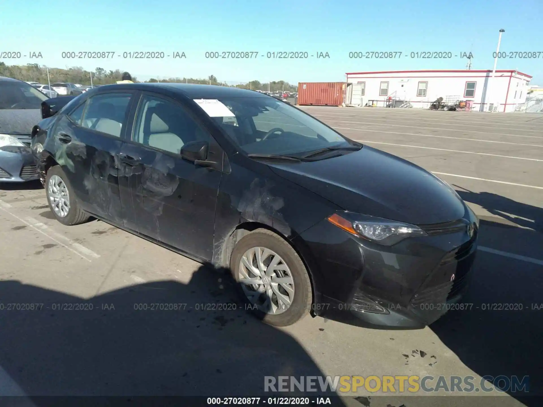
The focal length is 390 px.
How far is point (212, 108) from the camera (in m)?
3.496
